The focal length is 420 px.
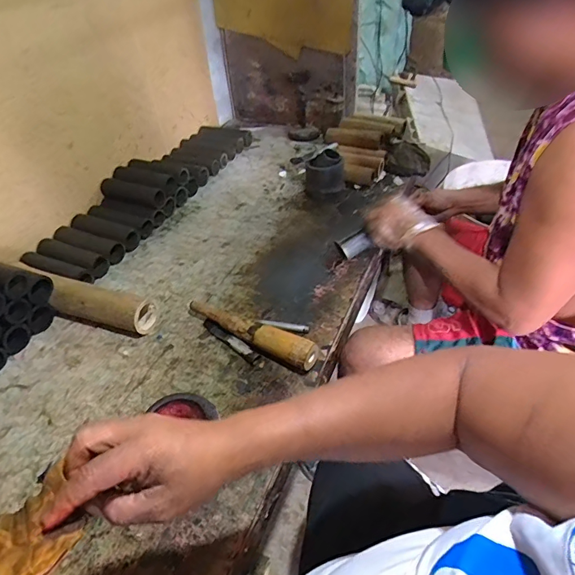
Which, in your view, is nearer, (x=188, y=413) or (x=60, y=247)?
(x=188, y=413)

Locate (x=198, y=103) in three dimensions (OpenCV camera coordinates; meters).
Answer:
(-0.306, -0.633, 1.459)

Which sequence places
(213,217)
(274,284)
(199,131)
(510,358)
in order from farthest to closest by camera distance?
(199,131) → (213,217) → (274,284) → (510,358)

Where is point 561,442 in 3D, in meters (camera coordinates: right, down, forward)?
(0.165, 0.094, 0.256)

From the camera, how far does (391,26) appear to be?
165.6 cm

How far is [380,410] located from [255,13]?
1.40 meters

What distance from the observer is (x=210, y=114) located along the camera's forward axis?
1.54m

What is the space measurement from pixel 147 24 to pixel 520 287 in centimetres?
113.9

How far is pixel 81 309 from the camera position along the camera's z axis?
32.87 inches

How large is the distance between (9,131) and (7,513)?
75.1 centimetres

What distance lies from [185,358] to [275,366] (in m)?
0.17

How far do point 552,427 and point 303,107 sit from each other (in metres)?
1.46

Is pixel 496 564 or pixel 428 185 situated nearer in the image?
pixel 496 564

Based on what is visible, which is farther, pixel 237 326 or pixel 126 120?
pixel 126 120

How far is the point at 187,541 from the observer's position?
1.790 feet

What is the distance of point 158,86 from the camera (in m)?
1.26

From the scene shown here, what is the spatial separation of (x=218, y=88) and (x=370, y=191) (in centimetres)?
74.9

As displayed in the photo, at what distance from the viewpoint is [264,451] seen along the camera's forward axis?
0.35 metres

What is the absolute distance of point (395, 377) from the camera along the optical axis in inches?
15.42

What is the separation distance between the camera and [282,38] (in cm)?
135.6

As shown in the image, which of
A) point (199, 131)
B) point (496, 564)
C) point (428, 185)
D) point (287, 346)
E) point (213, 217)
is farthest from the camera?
point (428, 185)

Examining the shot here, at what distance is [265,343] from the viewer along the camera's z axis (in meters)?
0.74

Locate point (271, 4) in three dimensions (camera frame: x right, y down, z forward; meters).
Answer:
(-0.049, -0.868, 1.301)
